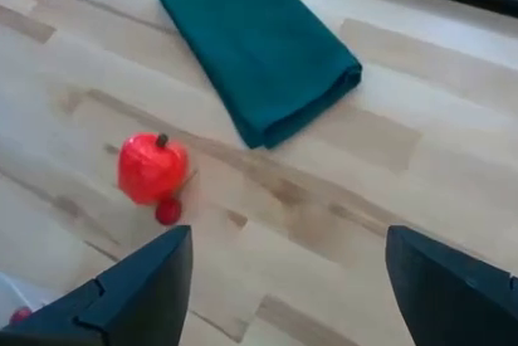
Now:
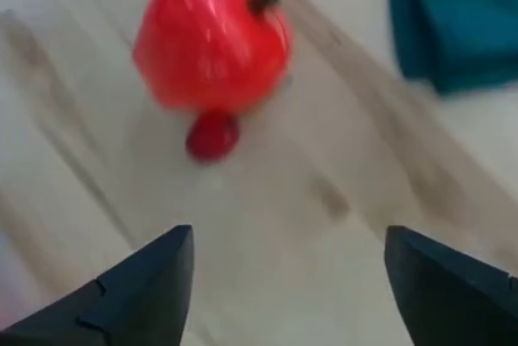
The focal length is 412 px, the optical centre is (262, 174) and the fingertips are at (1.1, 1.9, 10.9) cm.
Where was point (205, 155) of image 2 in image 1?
[167, 220]
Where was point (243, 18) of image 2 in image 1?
[158, 151]
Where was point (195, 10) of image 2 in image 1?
[136, 155]
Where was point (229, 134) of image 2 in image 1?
[176, 207]
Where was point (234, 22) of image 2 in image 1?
[155, 154]
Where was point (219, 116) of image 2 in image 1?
[168, 200]
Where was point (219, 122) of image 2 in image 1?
[168, 202]
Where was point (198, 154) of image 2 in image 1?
[164, 223]
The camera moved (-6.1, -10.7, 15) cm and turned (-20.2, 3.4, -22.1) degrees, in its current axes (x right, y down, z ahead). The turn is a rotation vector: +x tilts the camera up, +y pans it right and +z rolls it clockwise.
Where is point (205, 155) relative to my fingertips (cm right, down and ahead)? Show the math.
In image 1: (167, 220)
Lens distortion: small
With the camera's turn undone = (167, 220) rotated by (20.2, -3.4, 22.1) degrees = (155, 29)
Shift in y = 29 - 155 = -126 px
Pixels from centre = 29 - 174 = -145 px
Depth = (focal length · move down - pixels from centre · move ahead) / shift = (412 · (-10.7) - (-145) · 15) / (-126) = (-4408.4 - (-2175)) / (-126) = -2233.4 / (-126) = 17.7 cm
Right of the camera = (x - centre x) · depth / focal length = (205 - 262) · 17.7 / 412 = -2.4 cm
Down from the camera = (y - centre y) · depth / focal length = (155 - 174) · 17.7 / 412 = -0.8 cm
From the fingertips = (right, down, depth) - fingertips = (-2.4, -0.8, 17.7) - (1.1, 1.9, 10.9) = (-3.5, -2.7, 6.8) cm
Would the fingertips close on that exact spot? no
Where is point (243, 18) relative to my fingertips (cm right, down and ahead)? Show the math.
In image 1: (158, 151)
Lens distortion: small
With the camera's turn undone = (158, 151) rotated by (20.2, -3.4, 22.1) degrees = (168, -52)
Shift in x = 168 - 243 = -75 px
Pixels from centre = 168 - 262 = -94 px
Depth = (focal length · move right - pixels from centre · move ahead) / shift = (412 · (-6.1) - (-94) · 15) / (-75) = (-2513.2 - (-1410)) / (-75) = -1103.2 / (-75) = 14.7 cm
Right of the camera = (x - centre x) · depth / focal length = (243 - 262) · 14.7 / 412 = -0.7 cm
Down from the camera = (y - centre y) · depth / focal length = (18 - 174) · 14.7 / 412 = -5.6 cm
From the fingertips = (right, down, depth) - fingertips = (-0.7, -5.6, 14.7) - (1.1, 1.9, 10.9) = (-1.8, -7.5, 3.8) cm
Would the fingertips close on that exact spot? no
